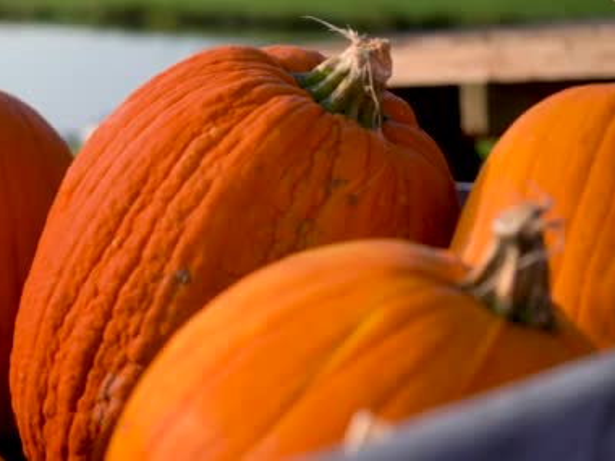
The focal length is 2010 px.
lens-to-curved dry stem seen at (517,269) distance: 1.33 m
